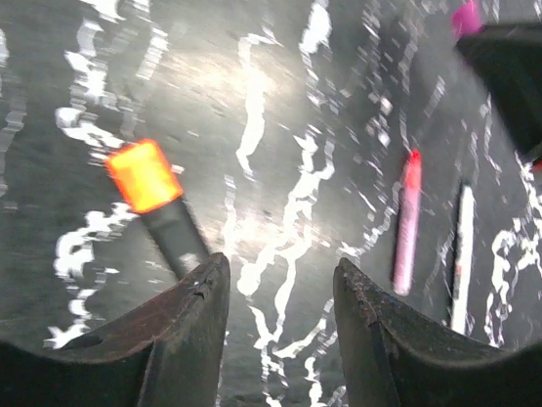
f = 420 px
Question: Which sits in front relative to the camera, the pink pen @ (410, 203) or the orange cap @ (137, 164)?
Answer: the orange cap

Question: To grasp the orange cap @ (137, 164), what opening width is needed? Report lengths in inches.
Answer: 1 inch

Question: How far does the pink pen @ (410, 203) sit from the orange cap @ (137, 164)? Report lengths in inches.
Answer: 7 inches

